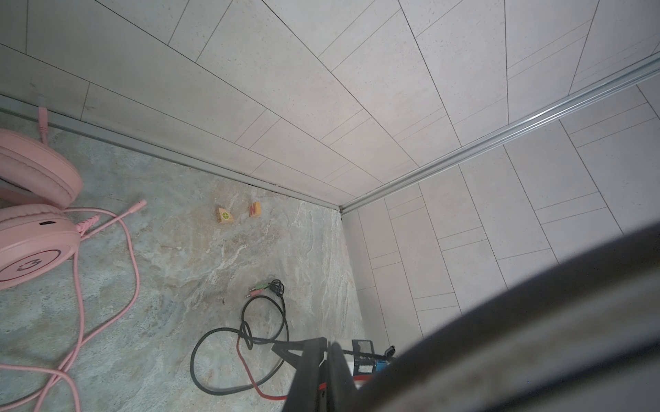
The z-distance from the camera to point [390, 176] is 32.5 in.
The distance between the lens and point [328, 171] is 28.4 in.
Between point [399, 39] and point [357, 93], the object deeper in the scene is point [357, 93].
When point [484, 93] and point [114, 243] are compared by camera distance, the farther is point [484, 93].
